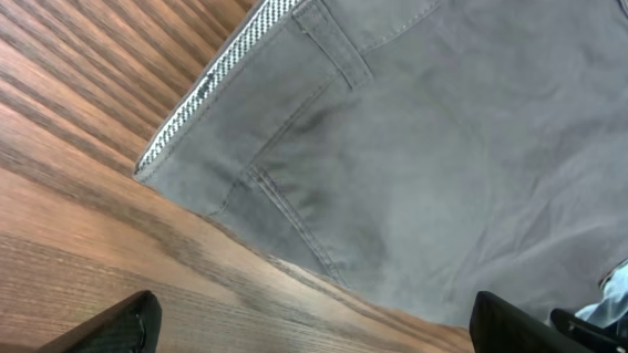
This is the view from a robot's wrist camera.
Prompt: What's the z-distance of point (136,338) from the camera?
[1] 12.6 in
[2] 3.3 in
[3] 6.5 in
Response: 2

Prompt: Need to know if point (23,50) is further from the camera than point (126,248).
[1] Yes
[2] No
Response: 2

Prompt: Tell me which of point (43,124) and point (595,229) is more distant from the lens.
[1] point (43,124)
[2] point (595,229)
Response: 2

Prompt: i need the depth for point (91,99)
[1] 2.5 in
[2] 5.2 in
Response: 2

Prompt: Guess how far point (535,342) is from the lens.
[1] 4.4 in
[2] 2.7 in
Response: 2

